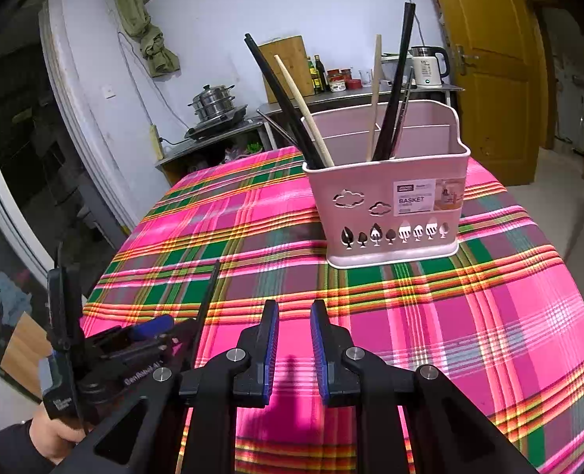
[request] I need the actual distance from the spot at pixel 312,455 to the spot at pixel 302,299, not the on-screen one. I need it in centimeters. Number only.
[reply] 14.6
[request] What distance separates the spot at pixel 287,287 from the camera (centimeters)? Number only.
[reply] 24.6
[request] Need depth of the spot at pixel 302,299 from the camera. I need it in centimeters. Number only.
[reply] 22.9
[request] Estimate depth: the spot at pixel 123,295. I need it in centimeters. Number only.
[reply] 32.2
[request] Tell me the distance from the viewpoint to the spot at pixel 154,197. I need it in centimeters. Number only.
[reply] 132.7
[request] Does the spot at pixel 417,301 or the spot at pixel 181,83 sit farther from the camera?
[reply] spot at pixel 181,83
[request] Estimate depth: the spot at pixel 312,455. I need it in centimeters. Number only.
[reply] 11.6
